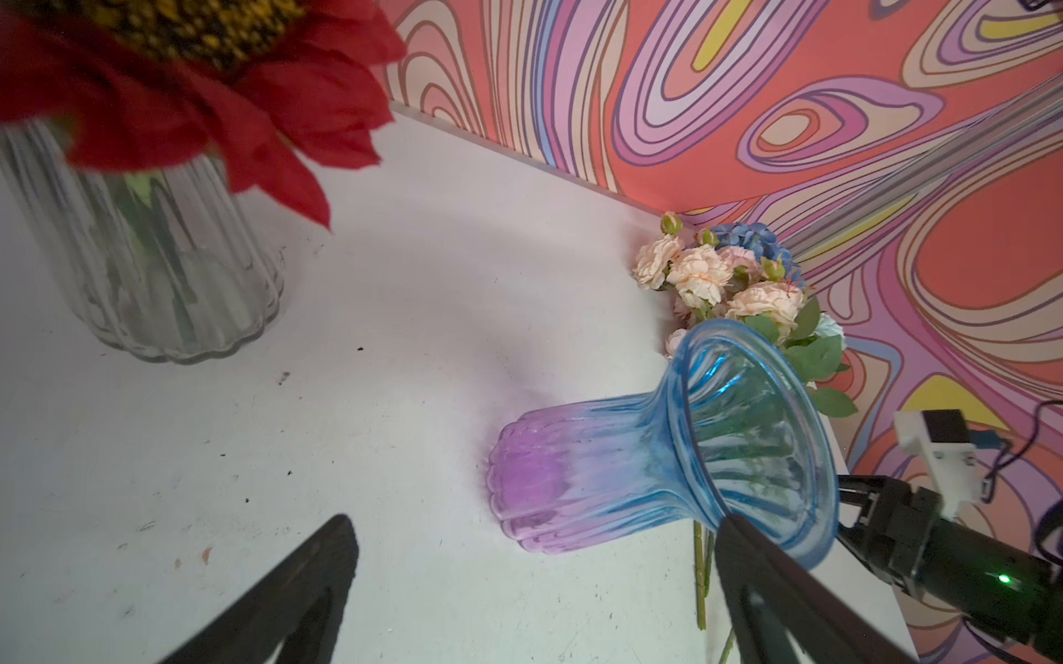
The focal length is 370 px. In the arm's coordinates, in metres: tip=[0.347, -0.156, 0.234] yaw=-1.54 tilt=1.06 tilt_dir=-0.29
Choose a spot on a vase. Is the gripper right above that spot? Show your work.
Vase: pixel (688, 460)
Spot straight below the gripper: (376, 548)
Error right in the picture ≈ 0.072 m
Error up in the picture ≈ 0.026 m
Picture right, in the arm's axes = (cos(yaw), sin(yaw)) = (cos(-1.54), sin(-1.54)) = (0.031, -1.000)
Picture up, in the arm's axes = (-sin(yaw), cos(yaw)) = (1.000, 0.031)
Move = error right × picture right + error up × picture up = 0.072 × (0.031, -1.000) + 0.026 × (1.000, 0.031) = (0.028, -0.071) m
Goal = tip + move = (0.347, -0.156) + (0.028, -0.071) = (0.375, -0.227) m
Length of the move = √(0.028² + (-0.071)²) = 0.076 m
Lined up (within 0.02 m)? 0.076 ≥ 0.02, so no
